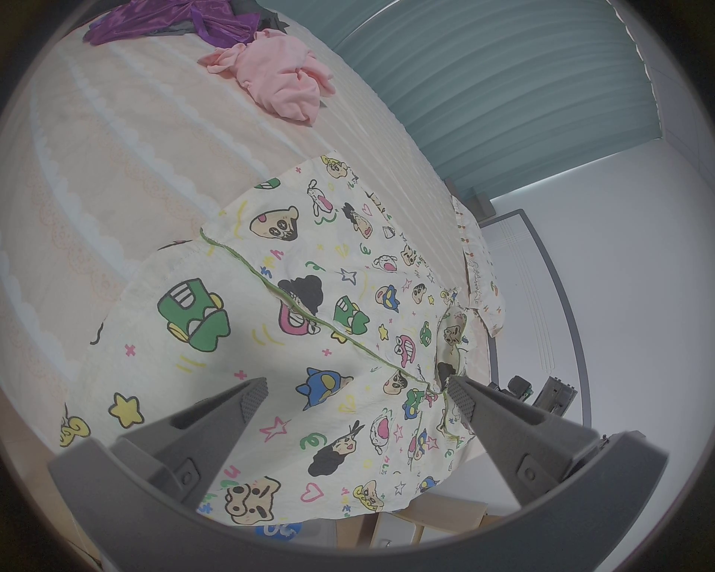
(1) Could you estimate how much farther the surface at (418, 231) is from the camera than the surface at (326, 460)? Don't use digits.
Solution: thirty-two centimetres
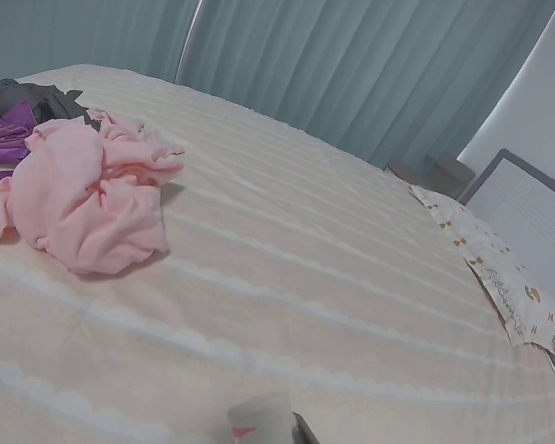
(2) Could you estimate how much farther the surface at (398, 298) is from the camera than the surface at (359, 388)? Don't use digits.
Solution: sixteen centimetres
